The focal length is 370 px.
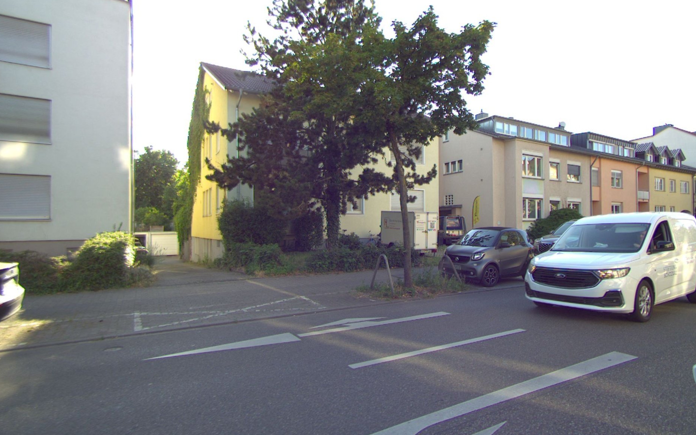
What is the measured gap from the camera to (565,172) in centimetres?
3494

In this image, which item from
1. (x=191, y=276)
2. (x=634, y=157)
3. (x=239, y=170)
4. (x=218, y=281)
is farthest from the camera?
(x=634, y=157)

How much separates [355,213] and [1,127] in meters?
15.4

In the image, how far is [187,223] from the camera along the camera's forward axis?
2925 cm

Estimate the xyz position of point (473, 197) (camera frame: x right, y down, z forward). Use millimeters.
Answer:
(8064, -1262, 23541)

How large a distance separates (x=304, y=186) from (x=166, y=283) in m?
4.47

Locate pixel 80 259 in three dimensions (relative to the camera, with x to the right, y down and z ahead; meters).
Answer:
(-6.46, 0.97, 9.00)

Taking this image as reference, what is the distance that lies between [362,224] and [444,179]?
12.5 metres

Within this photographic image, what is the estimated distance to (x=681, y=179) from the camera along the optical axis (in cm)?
4411

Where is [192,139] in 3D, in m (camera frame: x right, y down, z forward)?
(-10.75, -5.19, 25.70)

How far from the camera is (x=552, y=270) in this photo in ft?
21.8

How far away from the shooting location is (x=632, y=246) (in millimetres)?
6458

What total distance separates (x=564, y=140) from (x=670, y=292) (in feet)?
105

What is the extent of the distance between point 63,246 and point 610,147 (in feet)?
148

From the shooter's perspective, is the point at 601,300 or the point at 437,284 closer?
the point at 601,300

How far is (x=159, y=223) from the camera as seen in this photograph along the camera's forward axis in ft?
125

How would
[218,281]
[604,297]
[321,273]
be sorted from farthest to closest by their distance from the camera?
1. [321,273]
2. [218,281]
3. [604,297]

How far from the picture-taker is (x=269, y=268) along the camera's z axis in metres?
11.2

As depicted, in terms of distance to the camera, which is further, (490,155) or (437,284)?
(490,155)

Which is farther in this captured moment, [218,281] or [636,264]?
[218,281]

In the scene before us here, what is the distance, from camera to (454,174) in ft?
98.2

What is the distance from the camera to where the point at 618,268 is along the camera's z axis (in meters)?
6.12

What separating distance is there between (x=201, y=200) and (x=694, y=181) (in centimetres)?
5768
